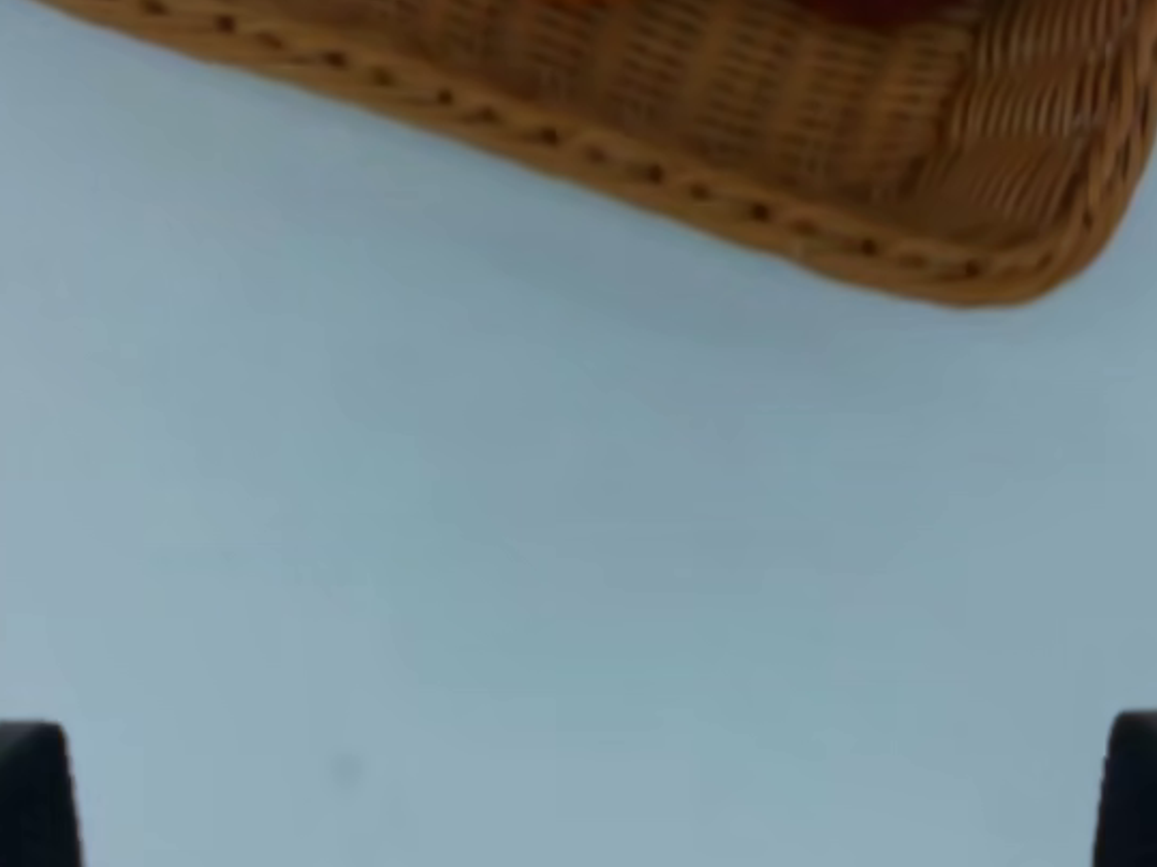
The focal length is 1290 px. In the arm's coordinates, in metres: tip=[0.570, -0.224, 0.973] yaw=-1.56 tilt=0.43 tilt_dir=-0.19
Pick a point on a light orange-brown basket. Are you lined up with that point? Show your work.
Light orange-brown basket: at (954, 157)
Going straight down, the gripper lands at: (494, 588)
Offset right in the image ≈ 0.120 m
Offset up in the image ≈ 0.113 m
Image right, in the arm's axes = (cos(yaw), sin(yaw)) = (cos(-1.56), sin(-1.56)) = (0.011, -1.000)
Image up, in the arm's axes = (-sin(yaw), cos(yaw)) = (1.000, 0.011)
Move = offset right × image right + offset up × image up = 0.120 × (0.011, -1.000) + 0.113 × (1.000, 0.011) = (0.114, -0.119) m
New position = tip + move = (0.570, -0.224) + (0.114, -0.119) = (0.684, -0.343) m
Distance to move = √(0.114² + (-0.119)²) = 0.165 m
Lined up (within 0.02 m)? 0.165 ≥ 0.02, so no
